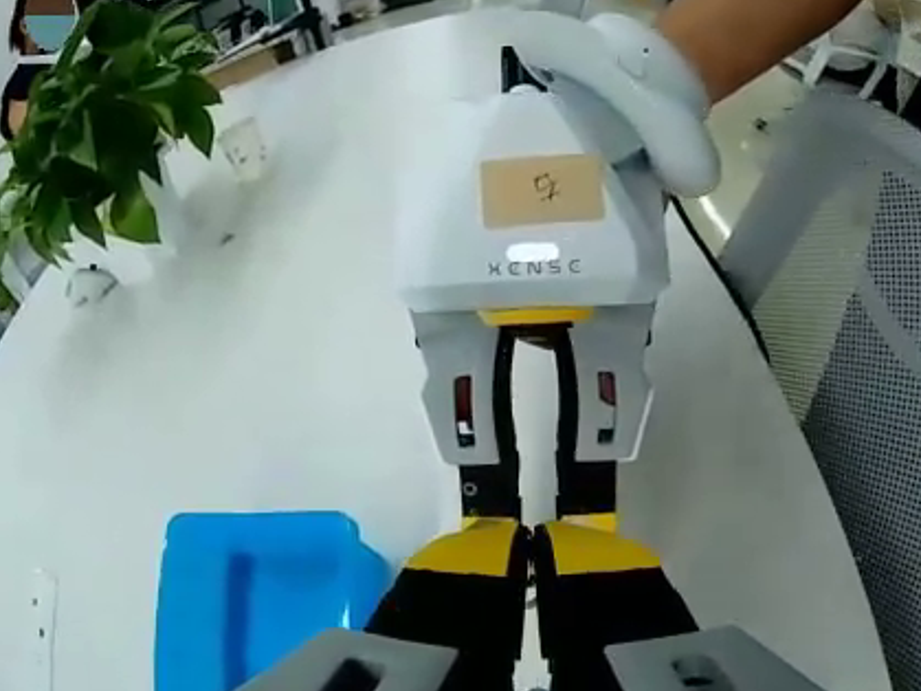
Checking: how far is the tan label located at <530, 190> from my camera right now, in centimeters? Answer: 9.3 centimeters.
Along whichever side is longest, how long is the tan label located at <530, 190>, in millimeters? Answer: 25 millimeters.
